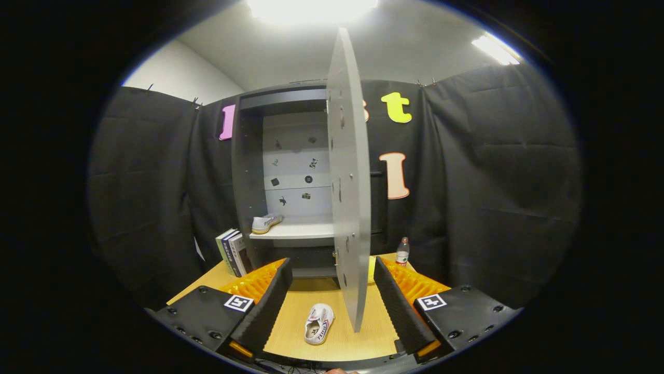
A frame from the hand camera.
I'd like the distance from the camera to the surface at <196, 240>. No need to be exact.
68 cm
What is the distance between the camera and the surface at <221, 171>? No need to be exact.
65 cm
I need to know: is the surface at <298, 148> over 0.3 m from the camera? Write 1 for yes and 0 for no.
1
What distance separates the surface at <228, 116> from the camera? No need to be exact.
60 cm
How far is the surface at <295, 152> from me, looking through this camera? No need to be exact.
54 cm
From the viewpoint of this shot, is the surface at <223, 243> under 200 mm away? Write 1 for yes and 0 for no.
0
